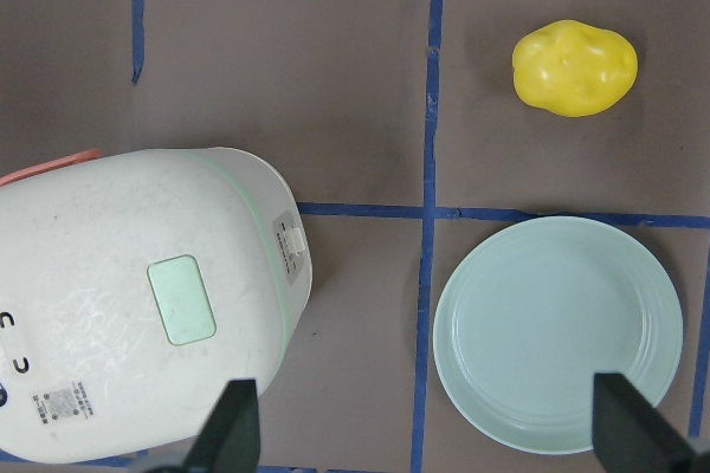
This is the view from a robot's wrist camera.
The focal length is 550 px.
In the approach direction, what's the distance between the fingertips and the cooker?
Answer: 12.3 centimeters.
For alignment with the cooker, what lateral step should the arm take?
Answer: Left 13.6 centimeters.
